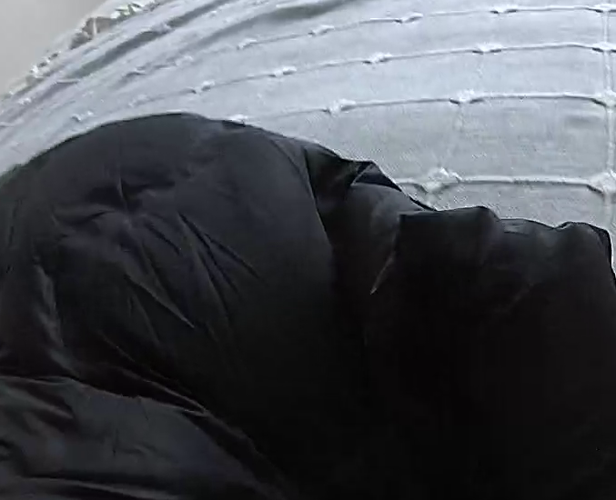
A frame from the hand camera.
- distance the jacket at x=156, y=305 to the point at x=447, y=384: 0.087 metres
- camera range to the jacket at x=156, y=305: 0.155 metres
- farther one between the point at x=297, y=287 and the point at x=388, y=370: the point at x=297, y=287
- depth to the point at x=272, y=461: 0.131 metres
